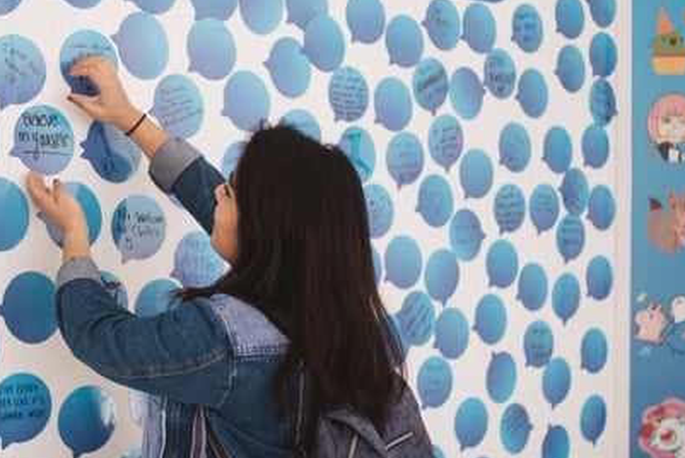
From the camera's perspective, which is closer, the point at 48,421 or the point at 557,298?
the point at 48,421

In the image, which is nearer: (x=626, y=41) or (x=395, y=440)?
(x=395, y=440)

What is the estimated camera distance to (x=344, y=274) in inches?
62.5

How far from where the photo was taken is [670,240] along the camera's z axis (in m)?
2.67

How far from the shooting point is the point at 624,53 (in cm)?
266

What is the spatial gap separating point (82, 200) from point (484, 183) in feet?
3.04

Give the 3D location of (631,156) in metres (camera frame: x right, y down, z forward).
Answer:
(0.65, -0.16, 2.66)

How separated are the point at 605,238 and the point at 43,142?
1.39 metres

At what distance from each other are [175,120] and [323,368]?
0.59 m

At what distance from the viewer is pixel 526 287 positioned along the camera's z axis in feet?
8.20

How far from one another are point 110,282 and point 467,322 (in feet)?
2.75

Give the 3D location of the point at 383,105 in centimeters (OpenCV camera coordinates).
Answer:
(8, -24, 224)

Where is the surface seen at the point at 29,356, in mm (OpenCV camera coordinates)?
(-487, 199, 1747)

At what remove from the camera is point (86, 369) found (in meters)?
1.82

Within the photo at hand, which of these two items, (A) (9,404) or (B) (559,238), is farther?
(B) (559,238)

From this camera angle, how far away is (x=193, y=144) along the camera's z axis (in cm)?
197

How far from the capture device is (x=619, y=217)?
2673 mm

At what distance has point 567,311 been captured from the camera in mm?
2575

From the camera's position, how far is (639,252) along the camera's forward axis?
2.67 m

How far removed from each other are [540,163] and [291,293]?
42.6 inches

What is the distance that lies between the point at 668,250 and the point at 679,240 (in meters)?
0.03
